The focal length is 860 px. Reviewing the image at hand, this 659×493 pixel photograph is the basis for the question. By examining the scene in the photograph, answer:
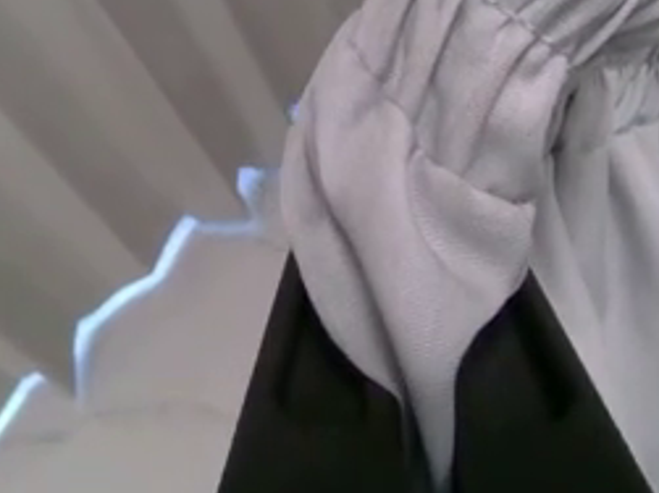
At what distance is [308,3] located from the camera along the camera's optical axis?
149.7cm

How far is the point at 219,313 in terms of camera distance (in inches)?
57.48

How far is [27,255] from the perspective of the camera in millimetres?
1337

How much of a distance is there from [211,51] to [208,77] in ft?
0.148

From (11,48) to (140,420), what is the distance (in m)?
0.614

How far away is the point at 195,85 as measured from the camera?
1.398m

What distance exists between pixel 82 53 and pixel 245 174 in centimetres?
43.6

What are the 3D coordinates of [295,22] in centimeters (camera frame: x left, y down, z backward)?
(6.1, -40.1, -149.2)

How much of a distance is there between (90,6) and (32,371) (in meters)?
0.624

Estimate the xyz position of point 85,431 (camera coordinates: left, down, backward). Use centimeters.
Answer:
(39.8, 29.9, -140.7)

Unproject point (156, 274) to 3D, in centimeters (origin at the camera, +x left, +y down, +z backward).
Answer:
(31.2, 4.7, -153.9)

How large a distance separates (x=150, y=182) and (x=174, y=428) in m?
0.408

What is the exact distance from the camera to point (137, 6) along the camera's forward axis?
4.106ft

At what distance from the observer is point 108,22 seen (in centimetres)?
122.8

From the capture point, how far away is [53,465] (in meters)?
1.385

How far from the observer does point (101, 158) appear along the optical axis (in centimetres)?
134.1

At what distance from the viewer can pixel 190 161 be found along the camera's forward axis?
1.473m
